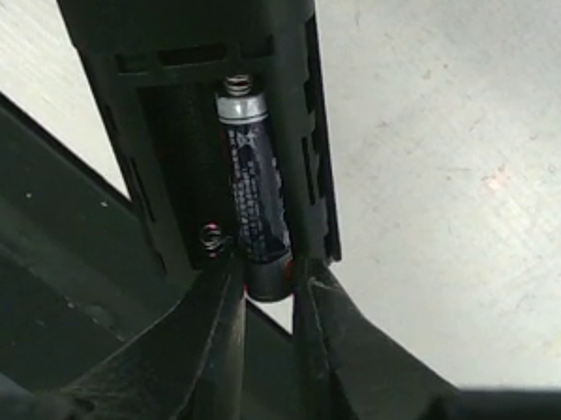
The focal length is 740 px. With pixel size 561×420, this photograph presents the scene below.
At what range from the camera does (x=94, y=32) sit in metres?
0.113

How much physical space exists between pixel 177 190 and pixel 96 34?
3.6 centimetres

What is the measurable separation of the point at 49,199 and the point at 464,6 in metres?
0.196

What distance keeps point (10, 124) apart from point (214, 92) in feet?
0.707

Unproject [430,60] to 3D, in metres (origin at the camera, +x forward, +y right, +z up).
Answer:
(0.279, 0.057, 0.057)

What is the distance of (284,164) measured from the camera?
134 millimetres

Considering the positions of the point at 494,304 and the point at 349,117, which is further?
the point at 494,304

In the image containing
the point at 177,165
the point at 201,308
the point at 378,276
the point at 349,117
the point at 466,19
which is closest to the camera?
the point at 201,308

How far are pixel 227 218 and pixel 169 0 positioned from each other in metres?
0.049

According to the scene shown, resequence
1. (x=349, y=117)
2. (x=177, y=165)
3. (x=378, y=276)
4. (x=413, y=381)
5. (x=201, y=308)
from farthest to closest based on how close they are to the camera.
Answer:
(x=378, y=276), (x=349, y=117), (x=177, y=165), (x=201, y=308), (x=413, y=381)

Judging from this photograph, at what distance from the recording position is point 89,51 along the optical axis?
11.6 cm

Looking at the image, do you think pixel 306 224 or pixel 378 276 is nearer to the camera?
pixel 306 224

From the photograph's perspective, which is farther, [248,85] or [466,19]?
[466,19]

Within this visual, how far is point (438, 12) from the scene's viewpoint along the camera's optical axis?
10.57 inches

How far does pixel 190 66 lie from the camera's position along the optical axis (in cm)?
11.7

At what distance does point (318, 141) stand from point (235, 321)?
0.039 metres

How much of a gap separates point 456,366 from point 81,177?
19.9 cm

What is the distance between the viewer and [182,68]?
118mm

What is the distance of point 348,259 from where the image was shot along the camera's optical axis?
33.5cm

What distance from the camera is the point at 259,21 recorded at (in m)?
0.112

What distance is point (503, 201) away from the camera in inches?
12.20

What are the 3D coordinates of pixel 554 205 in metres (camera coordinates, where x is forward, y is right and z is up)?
(0.309, 0.115, 0.002)

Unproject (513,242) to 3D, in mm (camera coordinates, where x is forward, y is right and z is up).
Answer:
(321, 101, -14)
